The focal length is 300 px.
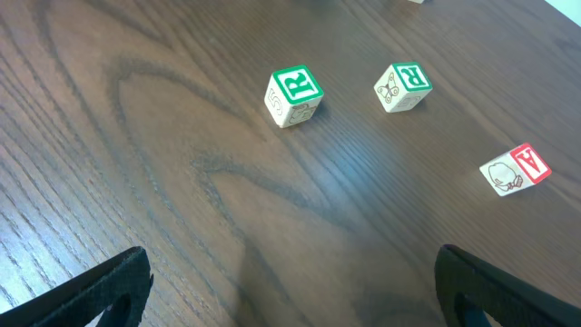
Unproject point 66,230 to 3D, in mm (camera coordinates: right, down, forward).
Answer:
(-121, 37, 159)

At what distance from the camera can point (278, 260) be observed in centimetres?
18.1

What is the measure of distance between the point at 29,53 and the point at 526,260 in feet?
1.292

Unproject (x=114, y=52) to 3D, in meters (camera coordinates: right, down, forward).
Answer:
(-0.128, -0.081, 0.216)

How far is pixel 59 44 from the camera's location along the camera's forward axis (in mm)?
207

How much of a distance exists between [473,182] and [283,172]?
16.6 centimetres

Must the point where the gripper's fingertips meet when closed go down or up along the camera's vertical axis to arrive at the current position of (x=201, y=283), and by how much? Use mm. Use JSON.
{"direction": "down", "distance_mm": 33}

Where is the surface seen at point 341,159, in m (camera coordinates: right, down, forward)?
(0.041, -0.002, 0.225)

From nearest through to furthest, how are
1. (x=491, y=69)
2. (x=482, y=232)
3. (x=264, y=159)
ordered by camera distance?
(x=264, y=159) < (x=482, y=232) < (x=491, y=69)

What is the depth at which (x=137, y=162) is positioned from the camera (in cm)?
18.5

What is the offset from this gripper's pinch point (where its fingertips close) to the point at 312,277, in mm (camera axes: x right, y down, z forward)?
(16, 36, 87)

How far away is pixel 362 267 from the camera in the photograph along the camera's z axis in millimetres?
192

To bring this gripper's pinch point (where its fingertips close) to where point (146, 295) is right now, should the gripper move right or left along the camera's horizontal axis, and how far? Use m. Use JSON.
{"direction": "left", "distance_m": 0.047}

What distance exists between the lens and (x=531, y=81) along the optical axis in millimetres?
341

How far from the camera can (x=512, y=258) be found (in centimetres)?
22.5

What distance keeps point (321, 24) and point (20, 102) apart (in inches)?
9.72

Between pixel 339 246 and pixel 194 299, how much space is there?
0.093 m

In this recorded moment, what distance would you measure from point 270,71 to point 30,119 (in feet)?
0.547

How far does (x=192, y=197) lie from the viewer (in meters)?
0.184

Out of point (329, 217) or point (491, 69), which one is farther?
point (491, 69)

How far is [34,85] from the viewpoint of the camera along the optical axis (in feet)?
0.622

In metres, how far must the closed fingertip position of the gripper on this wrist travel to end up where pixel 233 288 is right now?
0.087

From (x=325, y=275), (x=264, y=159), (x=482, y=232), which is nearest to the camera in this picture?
(x=325, y=275)

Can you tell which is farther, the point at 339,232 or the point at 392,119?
the point at 392,119

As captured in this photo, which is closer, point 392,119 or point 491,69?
point 392,119

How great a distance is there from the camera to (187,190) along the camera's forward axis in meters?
0.185

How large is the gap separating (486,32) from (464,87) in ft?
0.402
